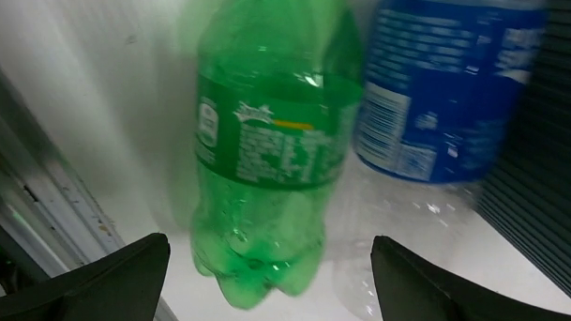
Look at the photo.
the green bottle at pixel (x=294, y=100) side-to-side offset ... right 10 millimeters
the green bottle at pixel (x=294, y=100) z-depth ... 117 millimeters
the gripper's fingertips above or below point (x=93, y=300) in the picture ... above
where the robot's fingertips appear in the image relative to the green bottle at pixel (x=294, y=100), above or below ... below
